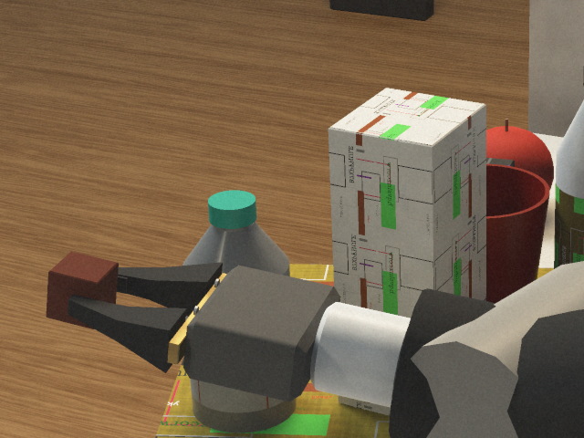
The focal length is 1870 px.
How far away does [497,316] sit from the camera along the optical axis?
0.90m

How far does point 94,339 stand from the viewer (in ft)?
10.25

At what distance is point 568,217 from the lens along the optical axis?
123.1 cm

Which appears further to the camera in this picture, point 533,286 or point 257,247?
point 257,247

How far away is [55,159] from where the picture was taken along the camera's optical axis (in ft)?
12.61

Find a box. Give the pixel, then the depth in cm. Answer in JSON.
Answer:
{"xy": [408, 203], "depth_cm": 113.9}

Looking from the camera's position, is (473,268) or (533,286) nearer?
(533,286)

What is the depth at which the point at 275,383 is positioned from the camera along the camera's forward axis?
929 millimetres

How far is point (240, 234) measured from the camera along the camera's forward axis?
116.5cm

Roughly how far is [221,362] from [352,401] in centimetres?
30.3

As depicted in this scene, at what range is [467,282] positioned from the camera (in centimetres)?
119.9

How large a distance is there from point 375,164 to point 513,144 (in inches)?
13.08

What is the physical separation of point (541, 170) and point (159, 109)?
2.68 m

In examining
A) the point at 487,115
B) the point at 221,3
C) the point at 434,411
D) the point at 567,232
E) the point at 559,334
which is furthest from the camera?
the point at 221,3

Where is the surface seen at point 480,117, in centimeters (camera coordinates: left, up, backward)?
(-11.8, 6.3, -116.9)

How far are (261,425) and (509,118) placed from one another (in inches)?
110.36

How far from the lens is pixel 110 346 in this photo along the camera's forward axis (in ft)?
10.18

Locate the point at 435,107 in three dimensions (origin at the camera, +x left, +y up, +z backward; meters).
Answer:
(-0.090, 0.070, -1.171)
